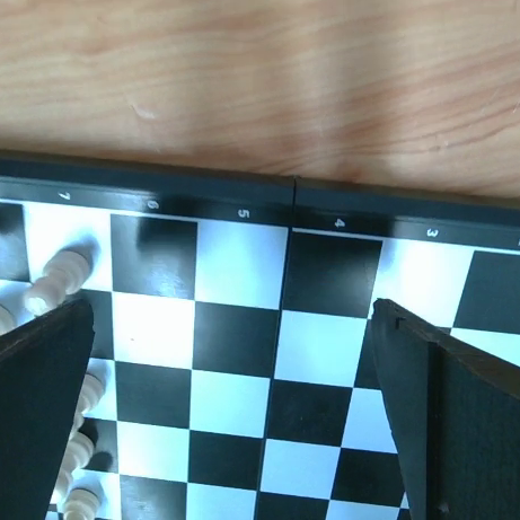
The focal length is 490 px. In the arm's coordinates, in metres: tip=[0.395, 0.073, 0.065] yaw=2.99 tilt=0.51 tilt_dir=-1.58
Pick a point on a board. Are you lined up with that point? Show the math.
Board: pixel (246, 263)
Spot straight below the gripper: (240, 271)
Gap right in the image ≈ 0.002 m
Gap up in the image ≈ 0.003 m
Image right, in the arm's axes = (cos(yaw), sin(yaw)) = (cos(2.99), sin(2.99)) = (-0.989, 0.151)
Image up, in the arm's axes = (-sin(yaw), cos(yaw)) = (-0.151, -0.989)
Move = gap right × image right + gap up × image up = 0.002 × (-0.989, 0.151) + 0.003 × (-0.151, -0.989) = (-0.002, -0.003) m
Target = tip + move = (0.395, 0.073) + (-0.002, -0.003) = (0.393, 0.070) m
Length of the move = √((-0.002)² + (-0.003)²) = 0.004 m
Lined up (within 0.02 m)? 0.004 < 0.02, so yes
